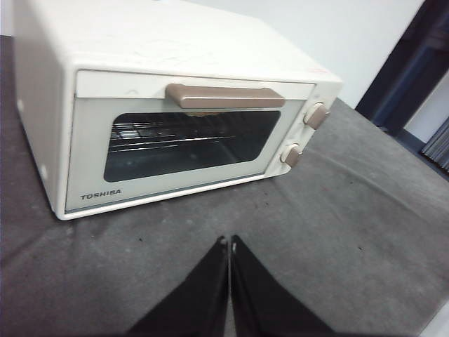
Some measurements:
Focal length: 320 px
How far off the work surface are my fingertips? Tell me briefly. The fingertips are 23 cm off the work surface.
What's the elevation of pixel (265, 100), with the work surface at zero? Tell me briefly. Relative to the work surface, the height of pixel (265, 100) is 19 cm.
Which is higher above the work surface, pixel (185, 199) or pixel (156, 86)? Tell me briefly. Of pixel (185, 199) and pixel (156, 86), pixel (156, 86) is higher.
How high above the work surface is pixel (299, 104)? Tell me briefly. Measured up from the work surface, pixel (299, 104) is at 17 cm.
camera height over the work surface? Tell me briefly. The lens's height over the work surface is 32 cm.
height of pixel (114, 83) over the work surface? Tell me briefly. Measured up from the work surface, pixel (114, 83) is at 19 cm.
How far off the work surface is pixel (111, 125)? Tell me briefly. Pixel (111, 125) is 14 cm above the work surface.
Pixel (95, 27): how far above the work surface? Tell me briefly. Measured up from the work surface, pixel (95, 27) is at 21 cm.
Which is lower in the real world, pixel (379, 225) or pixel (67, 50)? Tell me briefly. Of pixel (379, 225) and pixel (67, 50), pixel (379, 225) is lower.
